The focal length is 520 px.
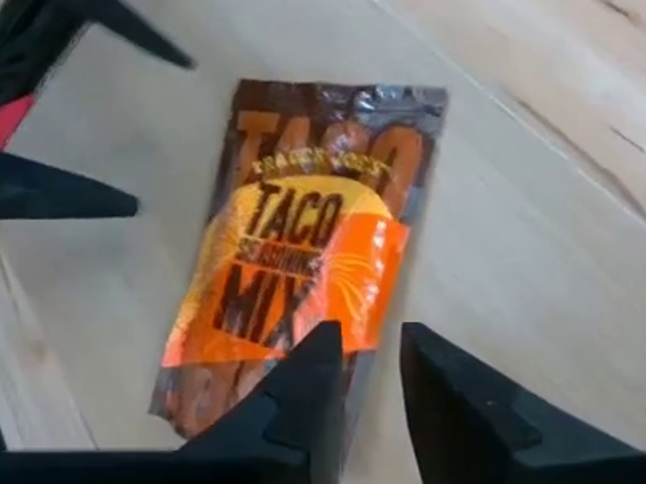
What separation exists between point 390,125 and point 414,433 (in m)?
0.101

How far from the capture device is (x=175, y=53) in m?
0.169

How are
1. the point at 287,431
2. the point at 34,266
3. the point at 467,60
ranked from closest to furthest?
1. the point at 287,431
2. the point at 467,60
3. the point at 34,266

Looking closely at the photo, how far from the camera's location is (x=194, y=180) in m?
0.202

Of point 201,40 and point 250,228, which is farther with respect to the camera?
point 201,40

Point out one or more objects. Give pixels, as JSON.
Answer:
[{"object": "packet", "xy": [204, 412]}]

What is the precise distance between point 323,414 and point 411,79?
12.7 centimetres

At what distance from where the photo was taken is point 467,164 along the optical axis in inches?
6.05

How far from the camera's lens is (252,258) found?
17.0 cm

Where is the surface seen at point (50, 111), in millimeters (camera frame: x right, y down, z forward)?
(-131, -63, 250)

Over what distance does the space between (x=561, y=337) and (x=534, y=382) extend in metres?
0.014

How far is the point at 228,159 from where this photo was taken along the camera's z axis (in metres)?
0.192

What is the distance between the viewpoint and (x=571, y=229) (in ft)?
0.453

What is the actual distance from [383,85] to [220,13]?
0.082m

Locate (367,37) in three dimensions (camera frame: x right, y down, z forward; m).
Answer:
(0.015, -0.068, 0.175)

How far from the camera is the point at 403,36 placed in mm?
169

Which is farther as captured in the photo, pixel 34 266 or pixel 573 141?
pixel 34 266

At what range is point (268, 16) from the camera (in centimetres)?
19.5
